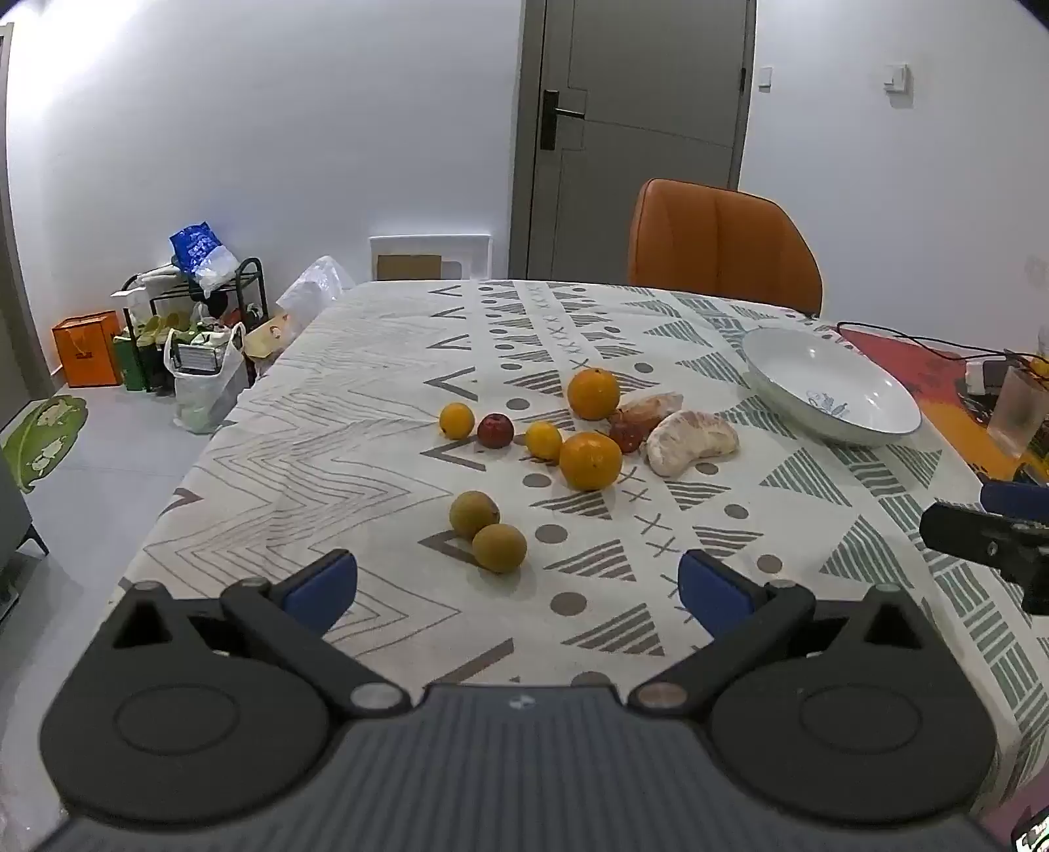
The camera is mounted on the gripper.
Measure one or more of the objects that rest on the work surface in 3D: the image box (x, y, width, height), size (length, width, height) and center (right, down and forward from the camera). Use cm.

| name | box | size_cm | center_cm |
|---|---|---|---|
| small yellow fruit | [473, 524, 54, 49] | [2.6, 1.7, 2.0] | [-1.2, 6.5, 24.4] |
| brown round fruit | [449, 491, 51, 50] | [2.5, 1.7, 2.1] | [-2.7, 5.1, 26.2] |

